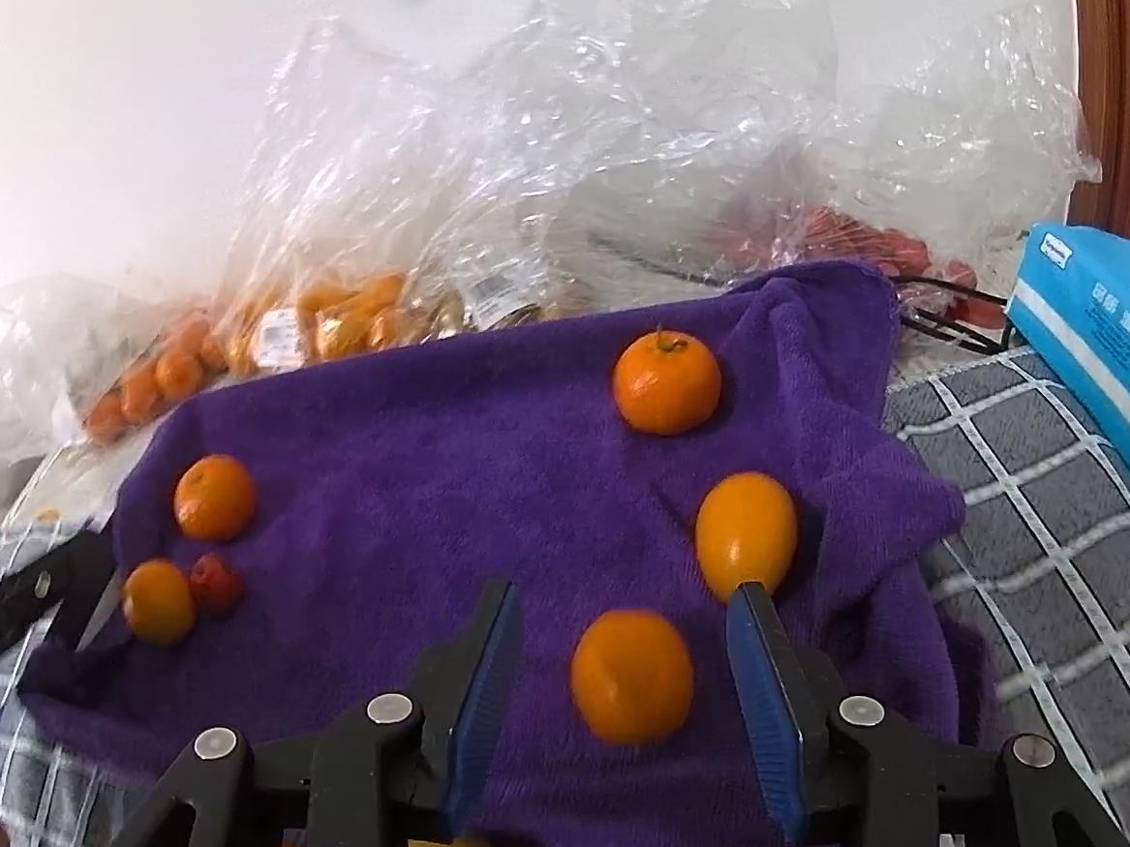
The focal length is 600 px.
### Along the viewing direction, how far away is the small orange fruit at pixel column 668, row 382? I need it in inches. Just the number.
9.0

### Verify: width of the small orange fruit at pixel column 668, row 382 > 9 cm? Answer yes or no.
No.

